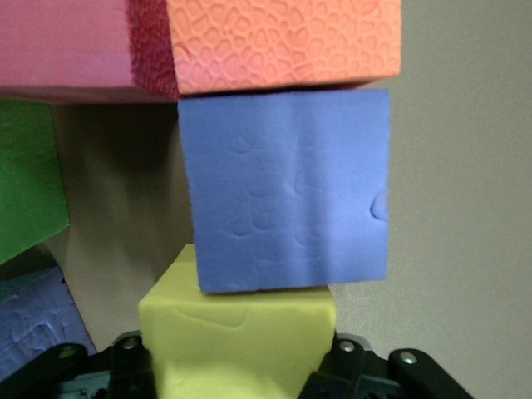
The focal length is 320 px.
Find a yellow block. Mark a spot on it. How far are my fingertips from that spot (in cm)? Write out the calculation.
Where the fingertips would meet: pixel (248, 324), depth ≈ 16.4 cm
Yellow block: pixel (224, 345), depth ≈ 10.4 cm
Ahead = object depth - fingertip depth = 10.4 - 16.4 = -6.0 cm
Right of the fingertips ≈ -0.4 cm
Down from the fingertips ≈ -1.6 cm
Straight-line distance = sqrt(ahead^2 + right^2 + down^2) = sqrt((-6.0)^2 + (-0.4)^2 + (-1.6)^2) = 6.2 cm
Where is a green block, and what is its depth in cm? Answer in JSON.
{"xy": [34, 214], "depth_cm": 13.1}
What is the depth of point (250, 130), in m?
0.089
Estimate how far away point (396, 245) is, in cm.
15.9
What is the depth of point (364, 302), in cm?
16.6
